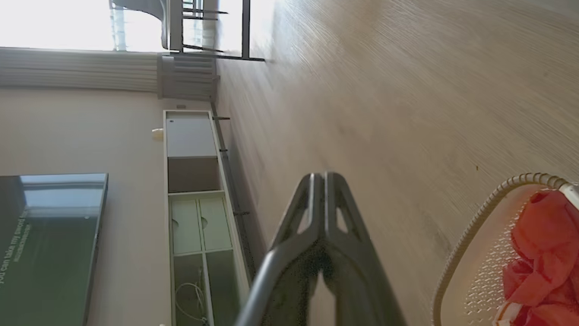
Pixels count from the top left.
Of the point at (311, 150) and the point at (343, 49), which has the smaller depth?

the point at (343, 49)

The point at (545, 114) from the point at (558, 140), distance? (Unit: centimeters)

3.9 cm

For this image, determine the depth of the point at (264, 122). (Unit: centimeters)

192.5 cm

